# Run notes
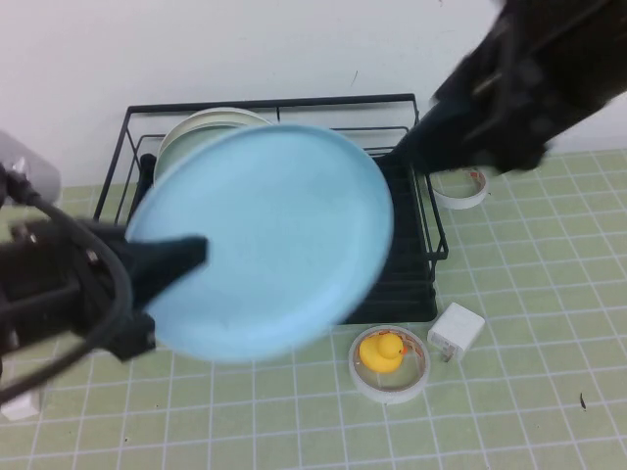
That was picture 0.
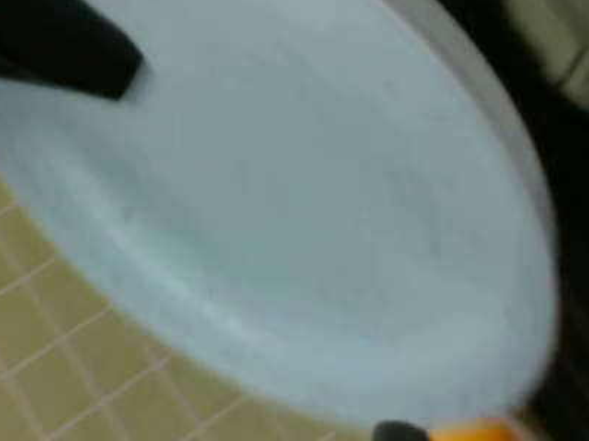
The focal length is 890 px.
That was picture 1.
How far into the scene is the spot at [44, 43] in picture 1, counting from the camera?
approx. 0.223 m
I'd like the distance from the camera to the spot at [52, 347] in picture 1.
approx. 0.542 m
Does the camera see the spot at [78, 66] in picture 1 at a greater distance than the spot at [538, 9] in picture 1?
no
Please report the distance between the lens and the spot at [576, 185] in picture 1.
approx. 0.568 m
